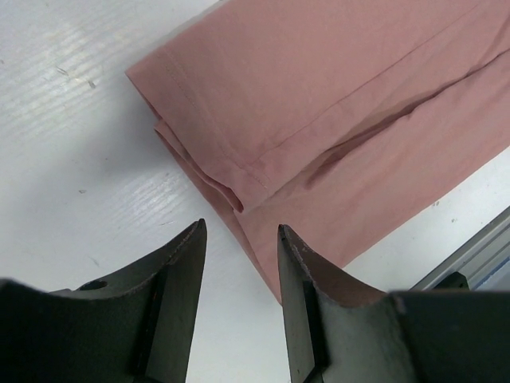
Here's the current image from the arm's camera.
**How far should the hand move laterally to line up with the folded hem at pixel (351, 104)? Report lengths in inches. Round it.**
3 inches right

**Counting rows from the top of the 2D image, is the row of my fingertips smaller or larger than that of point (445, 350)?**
smaller

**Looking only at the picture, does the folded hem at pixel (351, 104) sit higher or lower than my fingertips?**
higher

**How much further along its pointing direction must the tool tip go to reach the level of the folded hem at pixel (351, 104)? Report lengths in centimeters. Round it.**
~12 centimeters

